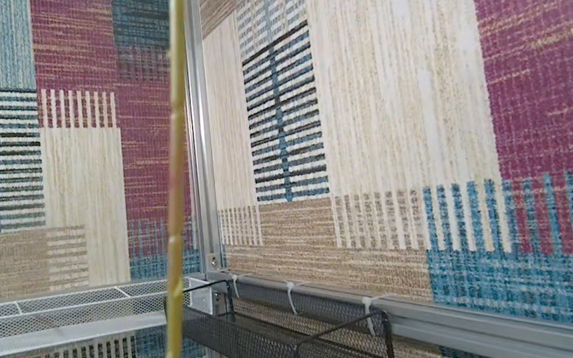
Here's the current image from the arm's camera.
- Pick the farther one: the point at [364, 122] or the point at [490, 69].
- Farther: the point at [364, 122]
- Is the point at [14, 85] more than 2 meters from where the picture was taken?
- no
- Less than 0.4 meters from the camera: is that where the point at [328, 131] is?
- no
